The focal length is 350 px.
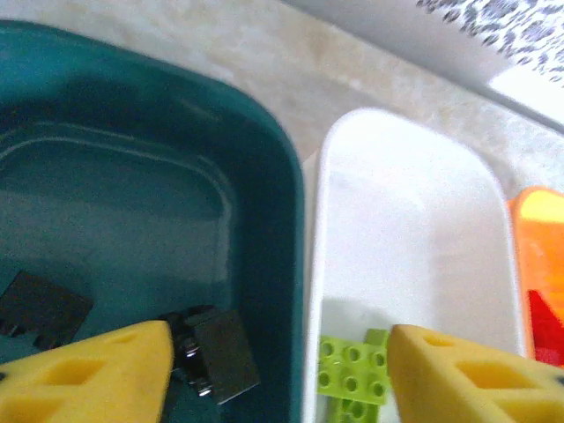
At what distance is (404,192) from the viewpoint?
0.287 meters

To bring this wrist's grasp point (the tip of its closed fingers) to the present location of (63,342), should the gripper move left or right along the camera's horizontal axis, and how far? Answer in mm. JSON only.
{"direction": "left", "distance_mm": 89}

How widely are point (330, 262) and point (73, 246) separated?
16.0cm

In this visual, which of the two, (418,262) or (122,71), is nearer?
(122,71)

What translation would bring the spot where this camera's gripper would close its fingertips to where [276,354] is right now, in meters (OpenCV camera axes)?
(-0.001, 0.031, 0.066)

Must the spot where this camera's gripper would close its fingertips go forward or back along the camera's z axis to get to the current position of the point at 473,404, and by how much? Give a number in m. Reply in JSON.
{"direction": "back", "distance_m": 0.037}

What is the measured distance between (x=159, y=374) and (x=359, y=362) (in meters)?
0.147

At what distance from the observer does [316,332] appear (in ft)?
0.520

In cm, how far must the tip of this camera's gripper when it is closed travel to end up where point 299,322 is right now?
6.4

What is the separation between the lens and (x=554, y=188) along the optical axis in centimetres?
42.2

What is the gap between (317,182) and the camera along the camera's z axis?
0.590 ft

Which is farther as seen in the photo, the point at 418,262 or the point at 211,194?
the point at 418,262

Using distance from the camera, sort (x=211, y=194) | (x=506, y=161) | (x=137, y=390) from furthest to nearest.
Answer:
(x=506, y=161)
(x=211, y=194)
(x=137, y=390)

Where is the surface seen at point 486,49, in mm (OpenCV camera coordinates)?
(222, -174, 361)

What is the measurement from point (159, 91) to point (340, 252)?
6.27 inches

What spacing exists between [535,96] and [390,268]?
1.118ft

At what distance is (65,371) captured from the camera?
7.1 centimetres

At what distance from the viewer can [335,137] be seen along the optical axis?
0.193 meters

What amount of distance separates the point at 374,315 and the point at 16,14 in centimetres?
29.4

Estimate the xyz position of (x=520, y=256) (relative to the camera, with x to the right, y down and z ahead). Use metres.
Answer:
(0.173, 0.029, 0.243)

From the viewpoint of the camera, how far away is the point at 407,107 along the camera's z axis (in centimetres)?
33.0

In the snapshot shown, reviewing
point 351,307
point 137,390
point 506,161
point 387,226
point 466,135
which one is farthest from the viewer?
point 506,161

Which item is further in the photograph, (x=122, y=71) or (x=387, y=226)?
(x=387, y=226)

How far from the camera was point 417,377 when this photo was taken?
77mm

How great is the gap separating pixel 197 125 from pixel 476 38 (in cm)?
32.1

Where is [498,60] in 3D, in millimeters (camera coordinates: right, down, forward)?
(243, -168, 374)

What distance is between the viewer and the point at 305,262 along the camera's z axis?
164 millimetres
